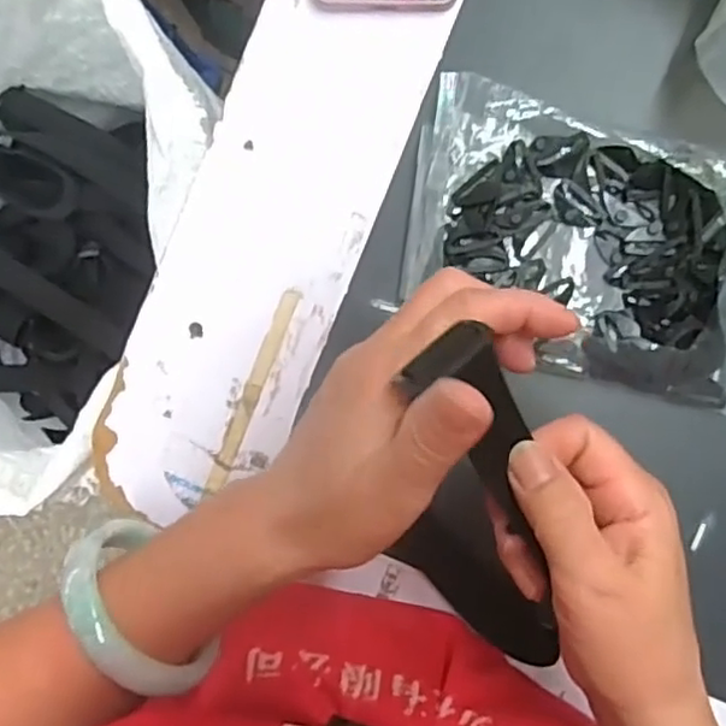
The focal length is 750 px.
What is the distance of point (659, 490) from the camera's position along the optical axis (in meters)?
0.274

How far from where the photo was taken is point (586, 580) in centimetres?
25.4

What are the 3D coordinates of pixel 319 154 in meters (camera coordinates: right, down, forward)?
(-0.023, -0.114, 0.410)

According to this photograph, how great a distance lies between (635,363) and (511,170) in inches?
4.63

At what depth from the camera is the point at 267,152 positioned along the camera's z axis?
0.412m

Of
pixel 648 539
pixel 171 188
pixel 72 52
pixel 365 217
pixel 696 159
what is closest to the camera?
pixel 648 539

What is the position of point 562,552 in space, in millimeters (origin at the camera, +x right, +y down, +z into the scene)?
(70, 66, 256)

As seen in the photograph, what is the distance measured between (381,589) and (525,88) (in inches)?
11.16

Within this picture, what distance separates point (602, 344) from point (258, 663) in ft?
0.759

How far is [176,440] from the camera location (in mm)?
426

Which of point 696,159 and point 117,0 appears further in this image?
point 117,0

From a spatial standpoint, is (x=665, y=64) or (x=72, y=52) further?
(x=72, y=52)

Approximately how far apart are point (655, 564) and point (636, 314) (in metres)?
0.159

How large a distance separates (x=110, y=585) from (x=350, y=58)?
0.288m

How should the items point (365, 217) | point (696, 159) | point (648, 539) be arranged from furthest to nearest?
point (365, 217) → point (696, 159) → point (648, 539)

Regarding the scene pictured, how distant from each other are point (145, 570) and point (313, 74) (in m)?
0.269

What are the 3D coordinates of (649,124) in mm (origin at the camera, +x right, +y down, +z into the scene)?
(149, -124, 382)

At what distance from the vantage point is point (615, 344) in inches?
15.04

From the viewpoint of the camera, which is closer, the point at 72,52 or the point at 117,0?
the point at 117,0

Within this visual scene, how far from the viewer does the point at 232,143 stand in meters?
0.412

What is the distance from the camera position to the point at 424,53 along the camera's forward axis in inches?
15.52

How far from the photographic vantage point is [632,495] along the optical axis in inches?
10.69

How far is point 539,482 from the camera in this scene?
0.264 metres
